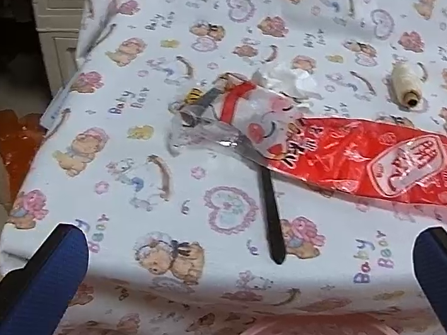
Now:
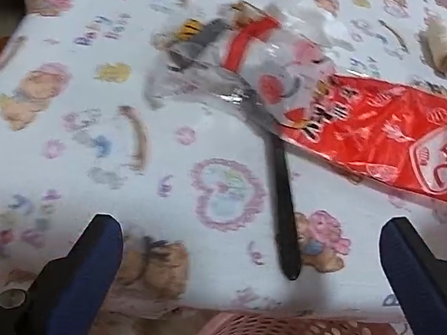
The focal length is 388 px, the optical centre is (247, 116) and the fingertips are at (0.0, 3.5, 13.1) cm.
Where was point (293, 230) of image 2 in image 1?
[279, 231]
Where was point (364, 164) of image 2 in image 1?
[331, 180]
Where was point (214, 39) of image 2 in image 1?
[212, 101]
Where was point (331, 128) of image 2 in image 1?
[304, 157]
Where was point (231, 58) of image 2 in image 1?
[225, 114]
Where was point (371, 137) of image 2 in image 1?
[334, 160]
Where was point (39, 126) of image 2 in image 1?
[89, 173]
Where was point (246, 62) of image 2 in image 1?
[236, 116]
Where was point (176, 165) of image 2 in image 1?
[193, 193]
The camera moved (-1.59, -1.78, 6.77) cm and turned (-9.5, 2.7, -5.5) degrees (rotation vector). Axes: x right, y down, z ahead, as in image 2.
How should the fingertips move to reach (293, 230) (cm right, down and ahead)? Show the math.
Same point in image 1: (279, 231)
Lens distortion: small
With the camera's turn undone = (279, 231) rotated by (9.5, -2.7, 5.5) degrees = (252, 165)
Shift in y = 165 − 230 = -65 px
Pixels from centre = 165 − 116 = 49 px
Depth = (focal length × move down − pixels from centre × move ahead) / shift = (388 × (-1.78) − 49 × 6.77) / (-65) = (-690.64 − 331.73) / (-65) = -1022.37 / (-65) = 15.7 cm
Right of the camera ≈ 1.9 cm
Down from the camera ≈ 4.8 cm
Offset = (right, down, depth) − fingertips = (1.9, 4.8, 15.7) − (0.0, 3.5, 13.1) = (1.9, 1.3, 2.6) cm
Between the fingers? no
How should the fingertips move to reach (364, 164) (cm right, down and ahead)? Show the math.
Same point in image 1: (331, 180)
Lens distortion: small
With the camera's turn undone = (331, 180) rotated by (9.5, -2.7, 5.5) degrees = (308, 122)
Shift in x = 308 − 364 = -56 px
Pixels from centre = 308 − 247 = 61 px
Depth = (focal length × move right − pixels from centre × move ahead) / shift = (388 × (-1.59) − 61 × 6.77) / (-56) = (-616.92 − 412.97) / (-56) = -1029.89 / (-56) = 18.4 cm
Right of the camera ≈ 5.8 cm
Down from the camera ≈ 2.4 cm
Offset = (right, down, depth) − fingertips = (5.8, 2.4, 18.4) − (0.0, 3.5, 13.1) = (5.8, -1.1, 5.3) cm
Between the fingers? no
